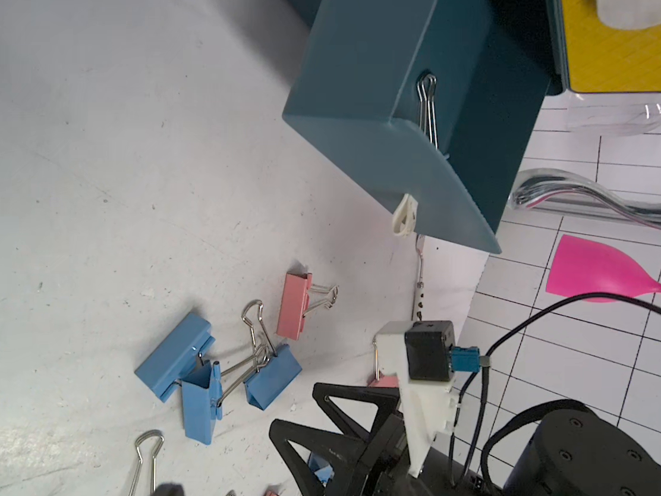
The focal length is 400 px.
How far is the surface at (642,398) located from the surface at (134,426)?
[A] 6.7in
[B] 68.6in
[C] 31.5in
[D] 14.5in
[C] 31.5in
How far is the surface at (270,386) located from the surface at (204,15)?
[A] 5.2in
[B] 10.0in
[B] 10.0in
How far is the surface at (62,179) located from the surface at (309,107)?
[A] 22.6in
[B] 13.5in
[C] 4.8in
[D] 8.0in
[C] 4.8in
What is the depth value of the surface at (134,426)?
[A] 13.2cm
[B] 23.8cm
[B] 23.8cm
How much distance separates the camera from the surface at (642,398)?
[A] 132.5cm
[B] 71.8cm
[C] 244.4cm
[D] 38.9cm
[B] 71.8cm
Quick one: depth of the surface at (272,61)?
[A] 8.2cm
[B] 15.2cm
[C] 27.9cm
[C] 27.9cm
